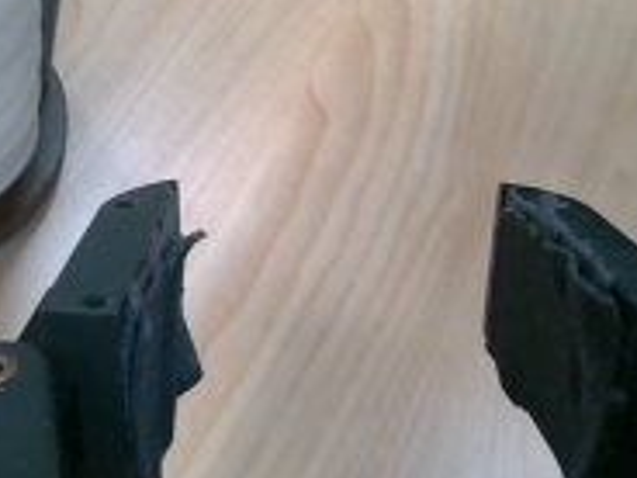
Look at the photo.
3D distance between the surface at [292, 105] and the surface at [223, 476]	6 inches
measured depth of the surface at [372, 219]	11 inches
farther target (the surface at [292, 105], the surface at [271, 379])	the surface at [292, 105]
